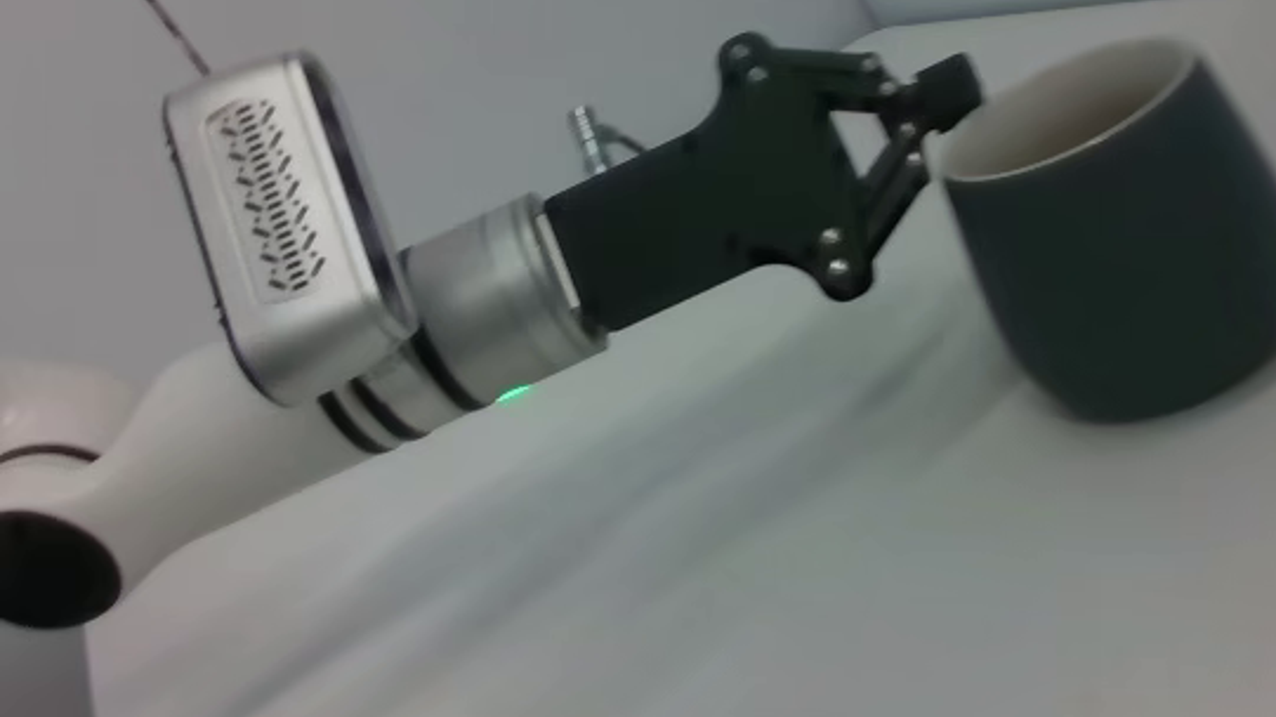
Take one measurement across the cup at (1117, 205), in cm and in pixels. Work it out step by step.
Real size ≈ 11.1 cm
Edges: (1055, 65), (1204, 401)
Size in the image = √((1204 − 1055)² + (401 − 65)²) = 368 px
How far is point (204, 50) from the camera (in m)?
0.78
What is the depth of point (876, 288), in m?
0.59
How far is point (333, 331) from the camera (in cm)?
37.5
